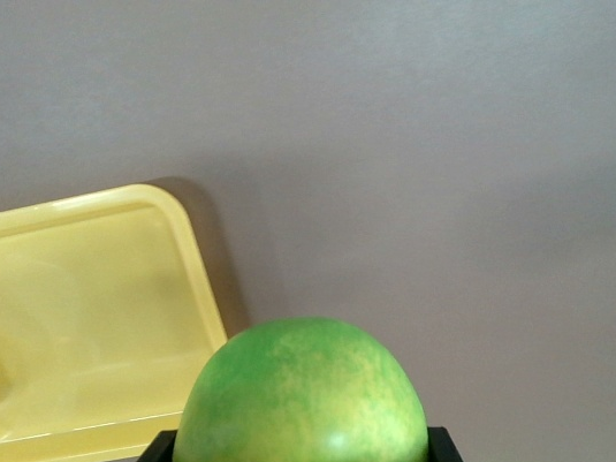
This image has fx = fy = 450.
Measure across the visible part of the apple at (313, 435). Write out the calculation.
Real size ≈ 7.4 cm
Edge pixels: (176, 435), (426, 435)
Apparent size = 426 - 176 = 250 px
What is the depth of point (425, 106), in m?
0.355
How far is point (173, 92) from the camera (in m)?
0.351
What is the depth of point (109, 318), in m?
0.425
